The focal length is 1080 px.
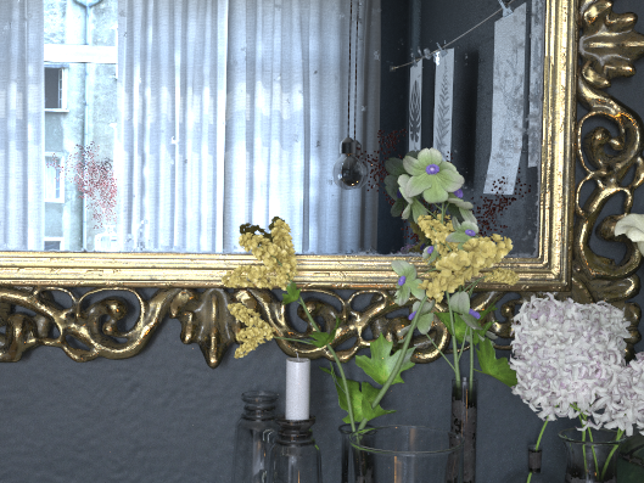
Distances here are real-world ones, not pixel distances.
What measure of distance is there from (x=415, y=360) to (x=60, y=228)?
449 millimetres

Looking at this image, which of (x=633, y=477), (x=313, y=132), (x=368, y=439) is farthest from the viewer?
(x=313, y=132)

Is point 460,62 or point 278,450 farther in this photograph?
point 460,62

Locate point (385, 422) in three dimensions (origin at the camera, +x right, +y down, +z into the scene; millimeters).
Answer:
(78, 224, 1333)

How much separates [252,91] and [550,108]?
359 mm

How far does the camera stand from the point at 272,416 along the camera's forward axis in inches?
49.5

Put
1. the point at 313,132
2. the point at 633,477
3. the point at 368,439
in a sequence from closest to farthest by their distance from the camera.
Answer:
the point at 633,477 → the point at 368,439 → the point at 313,132

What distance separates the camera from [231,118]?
1.28m

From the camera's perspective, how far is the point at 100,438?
131 centimetres

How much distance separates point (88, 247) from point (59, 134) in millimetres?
136

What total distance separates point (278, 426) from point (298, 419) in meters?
0.12

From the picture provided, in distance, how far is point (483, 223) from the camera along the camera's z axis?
51.5 inches

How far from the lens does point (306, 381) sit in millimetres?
1142

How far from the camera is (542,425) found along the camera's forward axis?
135cm

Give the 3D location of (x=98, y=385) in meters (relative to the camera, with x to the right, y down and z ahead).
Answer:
(-0.27, 0.17, 1.30)

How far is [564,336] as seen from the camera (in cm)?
91

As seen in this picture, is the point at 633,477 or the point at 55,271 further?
the point at 55,271

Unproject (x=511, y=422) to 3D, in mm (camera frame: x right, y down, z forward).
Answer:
(238, 227, 1345)

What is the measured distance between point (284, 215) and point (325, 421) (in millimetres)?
260

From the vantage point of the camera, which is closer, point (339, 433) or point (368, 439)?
point (368, 439)

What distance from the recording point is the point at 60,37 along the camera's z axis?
126 centimetres

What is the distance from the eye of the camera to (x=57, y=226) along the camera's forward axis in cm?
127

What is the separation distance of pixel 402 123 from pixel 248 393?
14.6 inches
